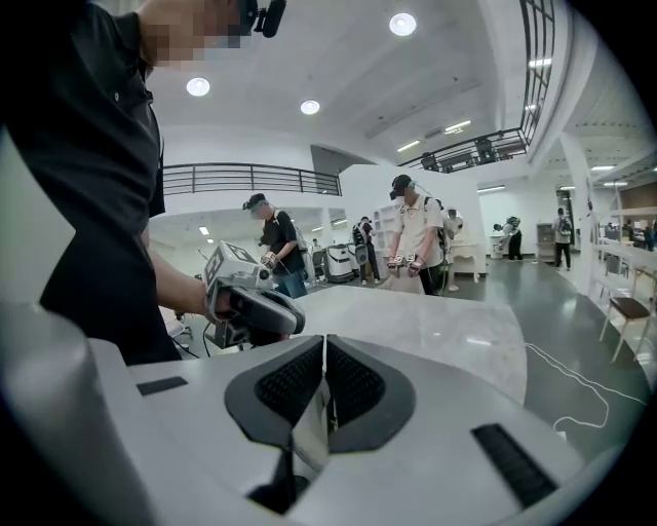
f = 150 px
So how far away from us is the point at x=374, y=219 in this picture? [m] A rough figure will do. Answer in JSON.
Answer:
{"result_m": 4.8}
Depth estimate for the point at x=436, y=187, please. [m] A rough figure will do. Answer in JSON.
Answer:
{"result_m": 3.2}
Depth to the point at x=284, y=183, please. [m] A rough figure will do. Answer in JSON.
Answer:
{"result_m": 4.6}
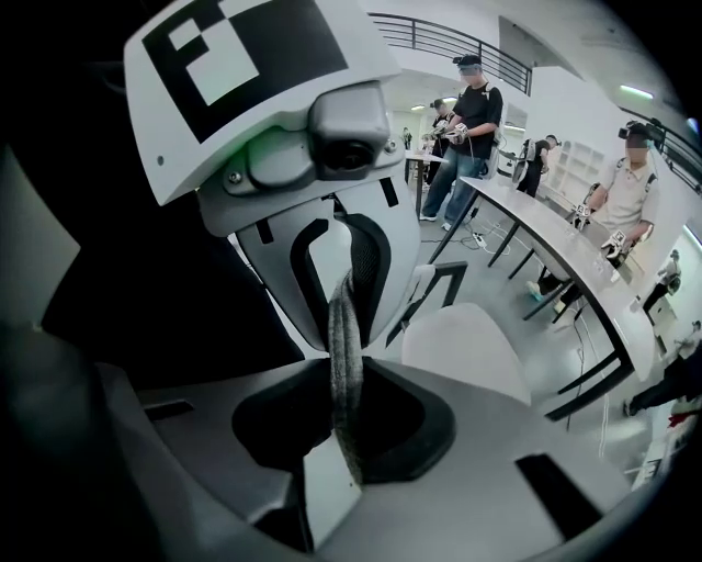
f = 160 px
So how far away from us is the point at x=480, y=183 in this picture? [m] A rough figure will do. Answer in JSON.
Answer:
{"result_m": 0.7}
Depth estimate for the point at x=264, y=155, please. [m] A rough figure will do. Answer in JSON.
Answer:
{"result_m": 0.1}
Depth to the point at x=253, y=166, please. [m] A rough figure will do. Answer in JSON.
Answer:
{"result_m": 0.1}
